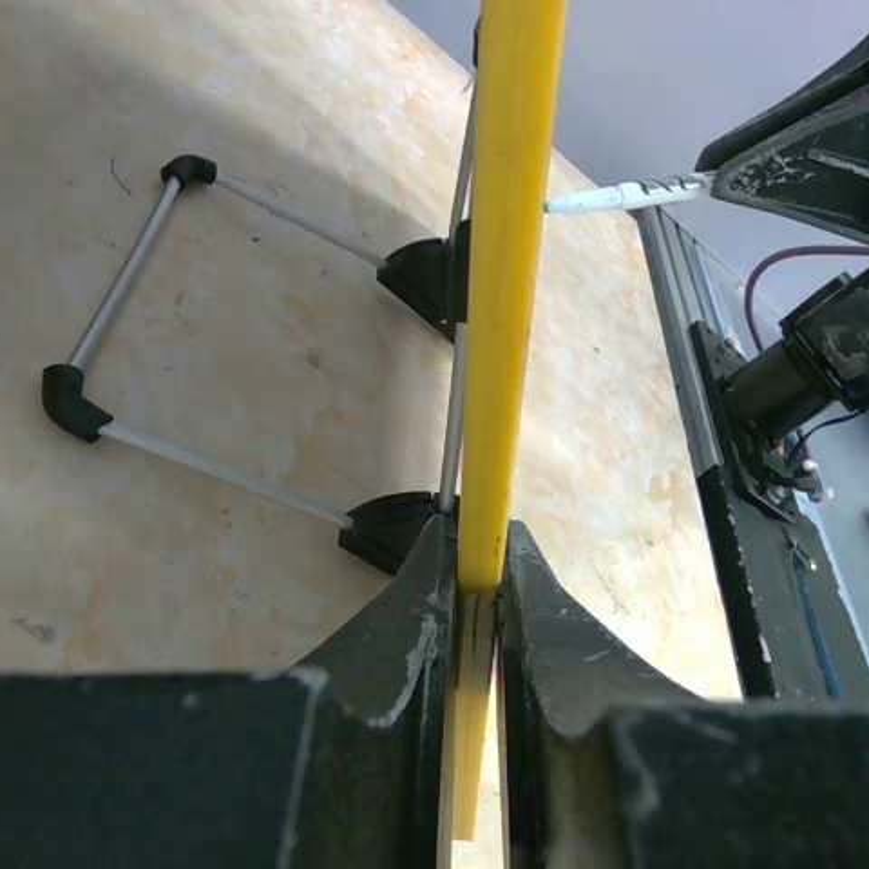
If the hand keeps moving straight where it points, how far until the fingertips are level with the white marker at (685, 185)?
Roughly 17.6 cm.

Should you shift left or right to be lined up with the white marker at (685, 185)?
Right.

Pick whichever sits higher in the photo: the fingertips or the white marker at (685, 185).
The white marker at (685, 185).

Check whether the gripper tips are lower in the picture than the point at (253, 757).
No.

